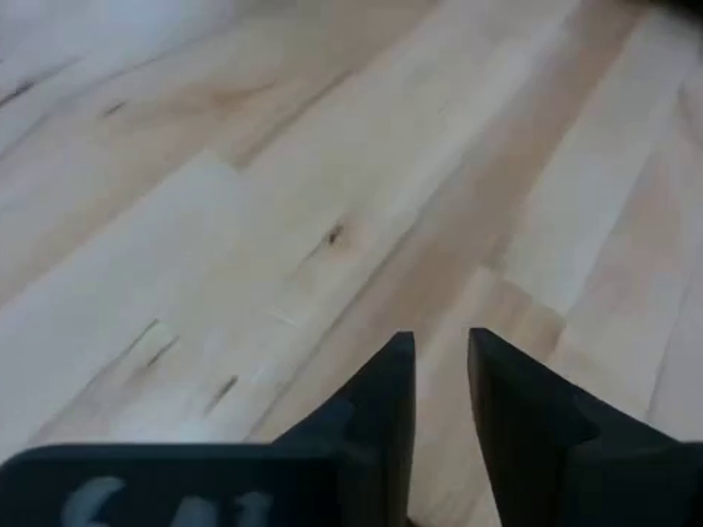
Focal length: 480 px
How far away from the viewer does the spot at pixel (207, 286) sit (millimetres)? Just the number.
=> 189
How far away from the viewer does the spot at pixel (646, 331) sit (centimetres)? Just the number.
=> 19.7
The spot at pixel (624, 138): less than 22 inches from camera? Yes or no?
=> Yes
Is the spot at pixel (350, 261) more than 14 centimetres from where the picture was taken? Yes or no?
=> Yes
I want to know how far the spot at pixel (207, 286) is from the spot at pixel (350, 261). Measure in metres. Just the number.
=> 0.057
